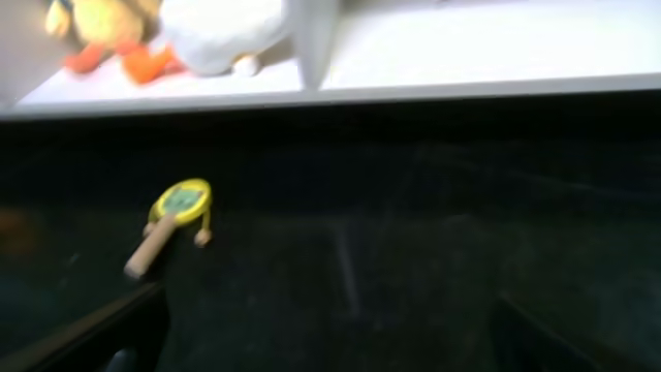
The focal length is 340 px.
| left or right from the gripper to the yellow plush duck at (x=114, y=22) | left |
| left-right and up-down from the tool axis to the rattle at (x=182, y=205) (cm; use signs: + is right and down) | [-14.1, 8.9] |
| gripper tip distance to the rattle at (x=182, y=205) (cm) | 25.7 |
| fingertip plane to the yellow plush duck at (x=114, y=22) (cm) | 32.3 |
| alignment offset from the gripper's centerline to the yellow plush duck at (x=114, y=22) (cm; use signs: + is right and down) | [-23.6, -6.1] |
